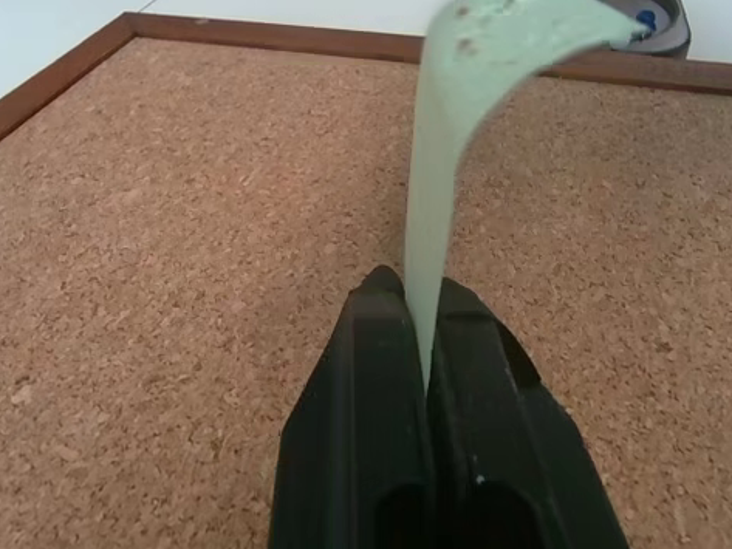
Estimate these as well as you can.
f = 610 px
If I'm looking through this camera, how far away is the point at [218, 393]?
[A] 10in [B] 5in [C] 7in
[B]
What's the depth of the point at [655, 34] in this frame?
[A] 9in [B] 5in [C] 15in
[A]
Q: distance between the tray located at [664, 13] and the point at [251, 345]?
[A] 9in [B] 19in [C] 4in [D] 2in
[A]
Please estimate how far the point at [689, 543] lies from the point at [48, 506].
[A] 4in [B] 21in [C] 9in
[A]
